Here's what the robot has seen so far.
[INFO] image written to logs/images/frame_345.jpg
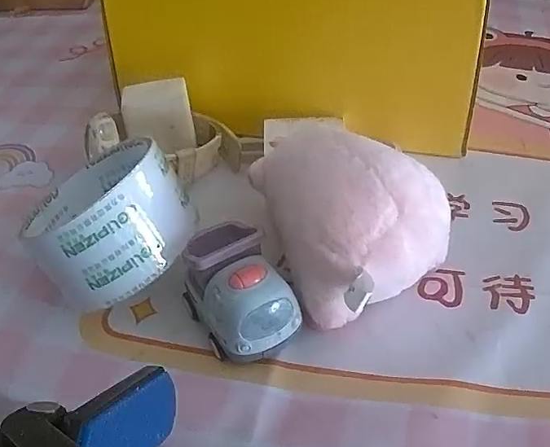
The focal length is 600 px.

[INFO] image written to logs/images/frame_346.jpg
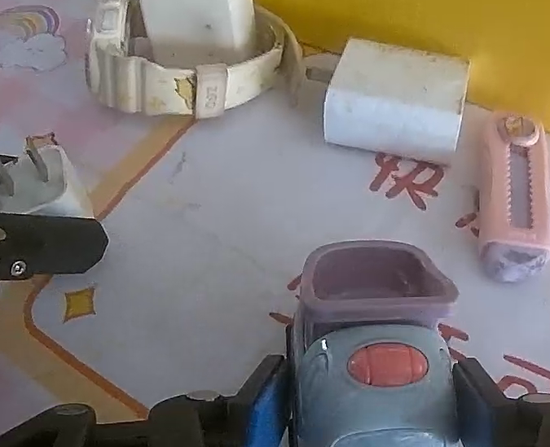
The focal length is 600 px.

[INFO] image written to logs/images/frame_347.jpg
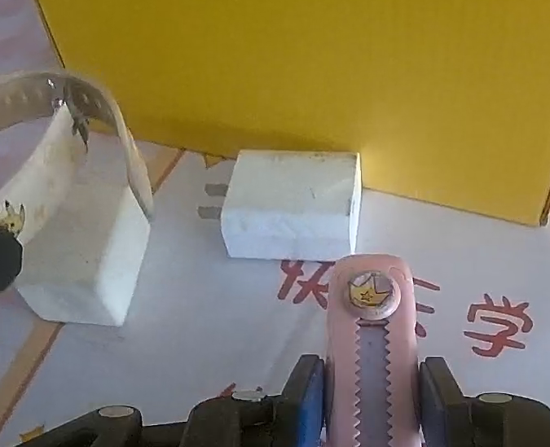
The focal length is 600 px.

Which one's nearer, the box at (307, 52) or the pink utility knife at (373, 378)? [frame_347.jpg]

Between the box at (307, 52) and the pink utility knife at (373, 378), the one more in the foreground is the pink utility knife.

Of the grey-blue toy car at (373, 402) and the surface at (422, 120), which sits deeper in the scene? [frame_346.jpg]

Between the grey-blue toy car at (373, 402) and the surface at (422, 120), the greater distance from the camera belongs to the surface at (422, 120).

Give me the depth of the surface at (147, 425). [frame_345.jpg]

The surface at (147, 425) is at a depth of 11.7 centimetres.

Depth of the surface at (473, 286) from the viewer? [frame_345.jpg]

The surface at (473, 286) is at a depth of 30.1 centimetres.

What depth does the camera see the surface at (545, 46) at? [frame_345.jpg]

The camera sees the surface at (545, 46) at a depth of 51.5 centimetres.

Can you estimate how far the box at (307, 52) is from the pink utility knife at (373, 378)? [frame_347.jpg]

The Euclidean distance from the pink utility knife at (373, 378) to the box at (307, 52) measures 12.8 centimetres.

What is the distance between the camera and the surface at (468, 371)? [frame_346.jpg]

Measured from the camera, the surface at (468, 371) is 11.7 centimetres away.

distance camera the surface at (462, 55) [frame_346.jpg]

The range from the camera to the surface at (462, 55) is 22.9 centimetres.

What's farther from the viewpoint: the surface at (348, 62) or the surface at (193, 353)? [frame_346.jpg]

Comparing the surface at (193, 353) and the surface at (348, 62), the more distant object is the surface at (348, 62).

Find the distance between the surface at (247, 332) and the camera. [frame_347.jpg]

The range from the camera to the surface at (247, 332) is 22.9 centimetres.

